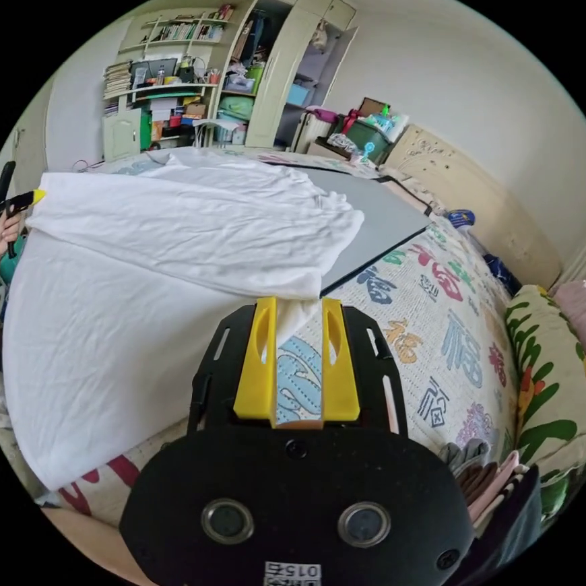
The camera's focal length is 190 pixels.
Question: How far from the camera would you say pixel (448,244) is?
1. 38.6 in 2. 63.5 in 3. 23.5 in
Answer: 2. 63.5 in

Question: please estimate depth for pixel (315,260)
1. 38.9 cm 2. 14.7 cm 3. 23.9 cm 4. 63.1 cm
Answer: 4. 63.1 cm

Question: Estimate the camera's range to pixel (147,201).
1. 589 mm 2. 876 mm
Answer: 1. 589 mm

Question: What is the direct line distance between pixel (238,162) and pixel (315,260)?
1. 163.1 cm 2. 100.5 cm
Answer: 2. 100.5 cm

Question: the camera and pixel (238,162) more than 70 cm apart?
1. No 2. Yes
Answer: 2. Yes

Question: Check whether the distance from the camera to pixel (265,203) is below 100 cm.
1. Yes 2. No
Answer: 1. Yes

